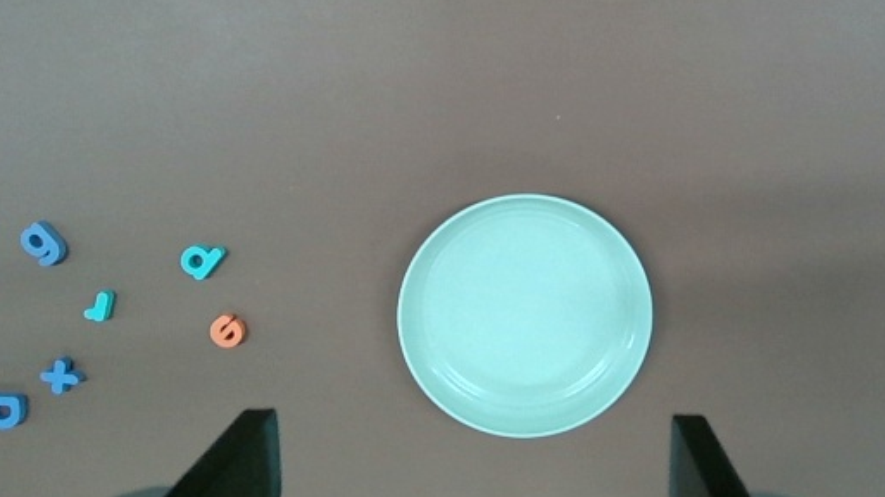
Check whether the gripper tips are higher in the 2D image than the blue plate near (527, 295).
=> No.
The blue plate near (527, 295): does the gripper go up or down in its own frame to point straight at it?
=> Move down.
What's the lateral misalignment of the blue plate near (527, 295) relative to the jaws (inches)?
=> Approximately 0.6 inches to the right.
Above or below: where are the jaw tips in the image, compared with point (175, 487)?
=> The jaw tips appear above point (175, 487) in the image.
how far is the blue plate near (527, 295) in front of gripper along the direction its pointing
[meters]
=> 0.367 meters forward.
